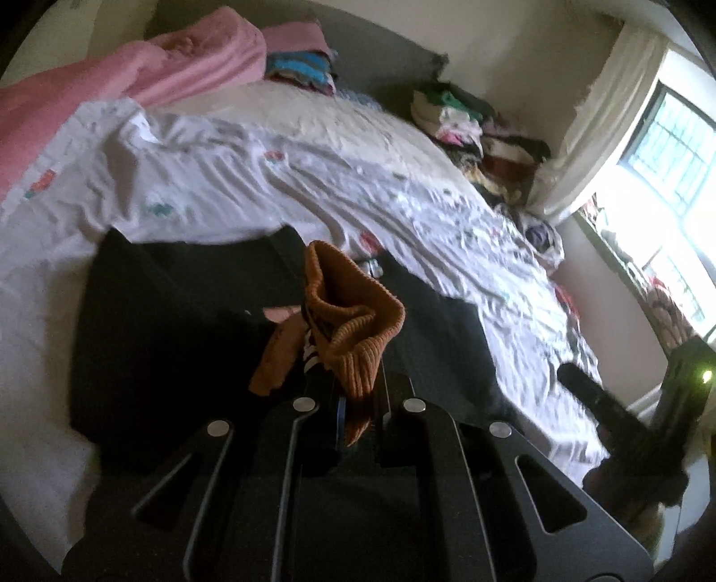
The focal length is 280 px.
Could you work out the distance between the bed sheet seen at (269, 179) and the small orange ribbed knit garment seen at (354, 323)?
387mm
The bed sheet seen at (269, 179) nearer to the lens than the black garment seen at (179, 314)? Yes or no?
no
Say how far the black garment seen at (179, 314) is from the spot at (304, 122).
774mm
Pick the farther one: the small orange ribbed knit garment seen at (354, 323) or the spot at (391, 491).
the spot at (391, 491)
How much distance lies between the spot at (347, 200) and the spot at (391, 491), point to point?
412mm
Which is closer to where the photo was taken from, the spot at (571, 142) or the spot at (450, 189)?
the spot at (450, 189)
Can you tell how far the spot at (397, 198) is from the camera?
541mm
